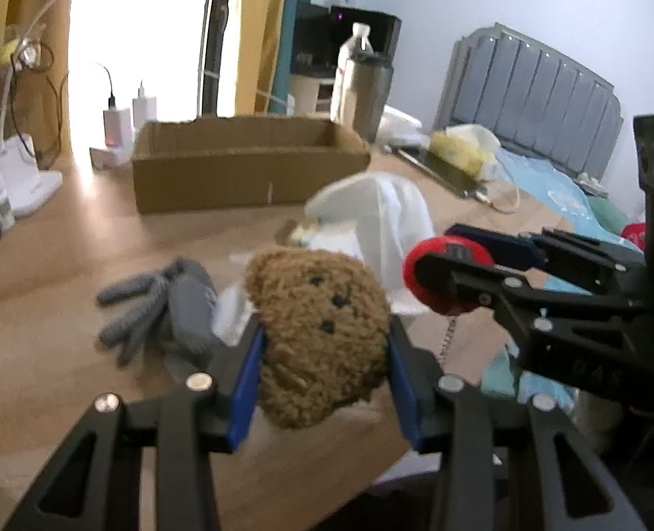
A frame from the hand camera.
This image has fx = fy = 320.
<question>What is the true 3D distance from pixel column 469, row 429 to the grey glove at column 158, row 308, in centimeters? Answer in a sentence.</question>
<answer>In the real scene, pixel column 469, row 429 and the grey glove at column 158, row 308 are separated by 19.0 centimeters, point to point.</answer>
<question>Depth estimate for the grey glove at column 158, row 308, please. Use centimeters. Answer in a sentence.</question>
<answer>The distance between the lens and the grey glove at column 158, row 308 is 18.7 centimeters.</answer>
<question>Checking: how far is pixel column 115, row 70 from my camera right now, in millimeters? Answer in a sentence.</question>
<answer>The estimated depth of pixel column 115, row 70 from the camera is 1247 millimeters.</answer>
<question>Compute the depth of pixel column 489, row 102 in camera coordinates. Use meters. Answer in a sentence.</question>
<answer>Pixel column 489, row 102 lies at roughly 1.834 meters from the camera.</answer>
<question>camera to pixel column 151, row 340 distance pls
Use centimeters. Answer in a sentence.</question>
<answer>Measured from the camera, pixel column 151, row 340 is 19.0 centimeters away.</answer>
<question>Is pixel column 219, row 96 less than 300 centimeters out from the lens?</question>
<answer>yes</answer>
